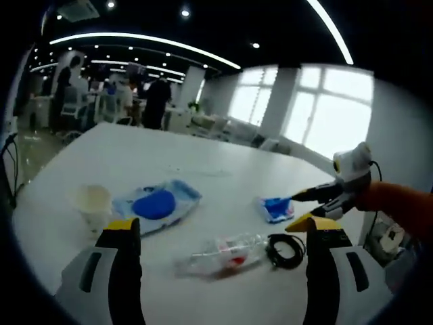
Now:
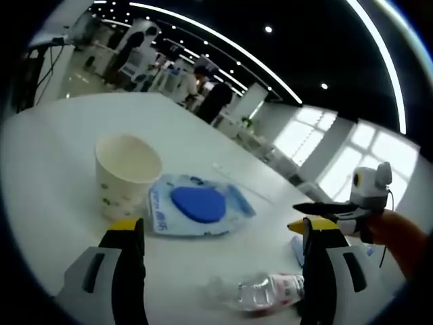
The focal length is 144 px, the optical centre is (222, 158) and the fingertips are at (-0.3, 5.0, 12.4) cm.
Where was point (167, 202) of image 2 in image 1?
[131, 214]
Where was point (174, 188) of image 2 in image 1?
[134, 202]
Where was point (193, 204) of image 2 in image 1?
[149, 208]
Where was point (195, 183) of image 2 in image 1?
[148, 191]
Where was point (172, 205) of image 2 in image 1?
[136, 215]
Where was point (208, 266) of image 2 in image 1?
[171, 247]
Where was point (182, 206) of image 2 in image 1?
[142, 213]
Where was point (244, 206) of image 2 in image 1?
[191, 193]
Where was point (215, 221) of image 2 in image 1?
[169, 213]
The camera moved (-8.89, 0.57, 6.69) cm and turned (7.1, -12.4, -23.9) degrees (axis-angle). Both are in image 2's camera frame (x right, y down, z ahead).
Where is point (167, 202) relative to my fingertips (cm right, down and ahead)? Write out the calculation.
In image 1: (131, 214)
Lens distortion: too large to triangulate
Estimated depth ~ 19.1 cm
Right of the camera ~ -8.0 cm
Down from the camera ~ 6.4 cm
Offset = (right, down, depth) - fingertips = (-8.0, 6.4, 19.1) - (-0.3, 5.0, 12.4) = (-7.7, 1.4, 6.7) cm
Would the fingertips close on that exact spot? no
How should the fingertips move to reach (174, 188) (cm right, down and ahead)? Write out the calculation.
In image 1: (134, 202)
Lens distortion: too large to triangulate
Estimated depth ~ 22.1 cm
Right of the camera ~ -7.7 cm
Down from the camera ~ 4.9 cm
Offset = (right, down, depth) - fingertips = (-7.7, 4.9, 22.1) - (-0.3, 5.0, 12.4) = (-7.4, -0.1, 9.7) cm
Would the fingertips close on that exact spot? no
